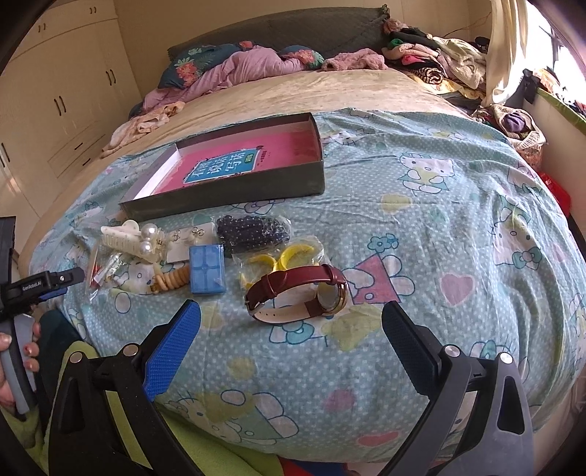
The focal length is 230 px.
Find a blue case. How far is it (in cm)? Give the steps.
Pixel: (207, 268)
Edge pixels: (205, 244), (208, 295)
Span in the image = √((208 − 205)² + (295 − 244)²) = 51 px
Actual span ≈ 4.4 cm
Depth = focal length × actual span ÷ span in the image = 230 × 4.4 ÷ 51 = 19.8 cm
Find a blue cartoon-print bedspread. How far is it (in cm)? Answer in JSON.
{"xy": [421, 227], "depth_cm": 19.6}
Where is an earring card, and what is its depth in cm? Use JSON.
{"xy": [188, 238], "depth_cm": 22.9}
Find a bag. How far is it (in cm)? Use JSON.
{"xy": [281, 256], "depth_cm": 20.5}
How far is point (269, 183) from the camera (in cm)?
24.5
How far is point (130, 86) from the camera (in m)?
1.76
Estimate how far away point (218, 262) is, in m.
0.19
